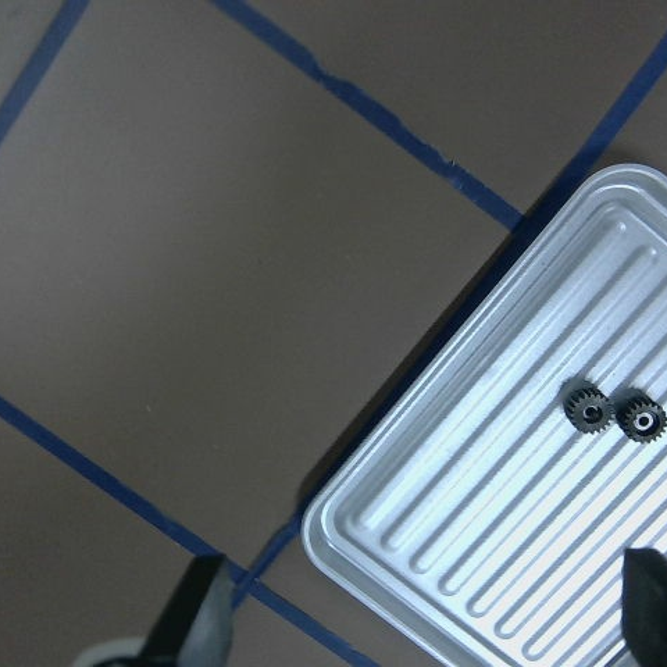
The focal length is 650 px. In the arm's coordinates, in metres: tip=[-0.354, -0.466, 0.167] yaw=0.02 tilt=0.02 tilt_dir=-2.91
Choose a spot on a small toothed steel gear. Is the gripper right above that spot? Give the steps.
Small toothed steel gear: pixel (588, 409)
Where the gripper would land: (406, 408)
Offset right in the picture ≈ 0.090 m
Offset up in the picture ≈ -0.001 m
Picture right, in the arm's axes = (cos(yaw), sin(yaw)) = (cos(0.02), sin(0.02)) = (1.000, 0.020)
Picture up, in the arm's axes = (-sin(yaw), cos(yaw)) = (-0.020, 1.000)
Move = offset right · picture right + offset up · picture up = 0.090 · (1.000, 0.020) + (-0.001) · (-0.020, 1.000) = (0.090, 0.001) m
Goal = tip + move = (-0.354, -0.466) + (0.090, 0.001) = (-0.264, -0.465) m
Length of the move = √(0.090² + 0.001²) = 0.090 m
Lined up (within 0.02 m)? 0.090 ≥ 0.02, so no
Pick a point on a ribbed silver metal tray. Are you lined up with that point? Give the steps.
Ribbed silver metal tray: pixel (480, 521)
Where the gripper would land: (406, 408)
Offset right in the picture ≈ 0.038 m
Offset up in the picture ≈ -0.063 m
Picture right, in the arm's axes = (cos(yaw), sin(yaw)) = (cos(0.02), sin(0.02)) = (1.000, 0.020)
Picture up, in the arm's axes = (-sin(yaw), cos(yaw)) = (-0.020, 1.000)
Move = offset right · picture right + offset up · picture up = 0.038 · (1.000, 0.020) + (-0.063) · (-0.020, 1.000) = (0.039, -0.062) m
Goal = tip + move = (-0.354, -0.466) + (0.039, -0.062) = (-0.315, -0.528) m
Length of the move = √(0.039² + (-0.062)²) = 0.073 m
Lined up (within 0.02 m)? 0.073 ≥ 0.02, so no
